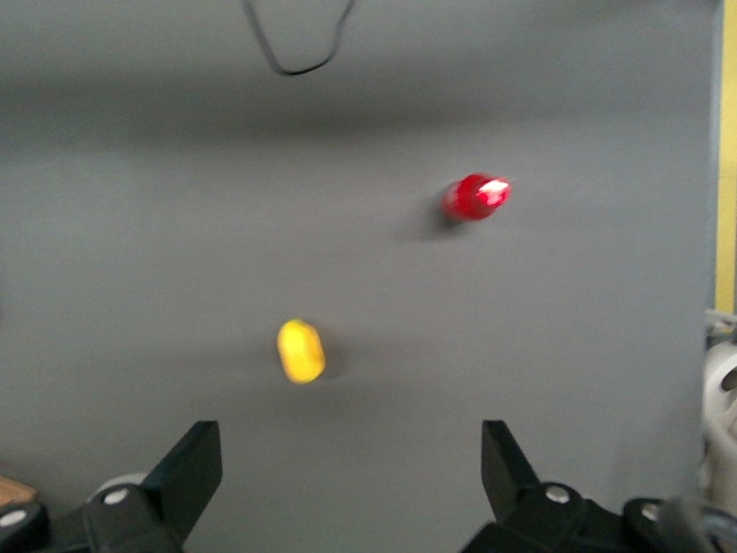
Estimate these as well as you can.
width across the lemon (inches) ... 2
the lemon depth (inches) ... 22
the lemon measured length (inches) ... 3
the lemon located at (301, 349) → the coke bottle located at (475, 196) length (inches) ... 12
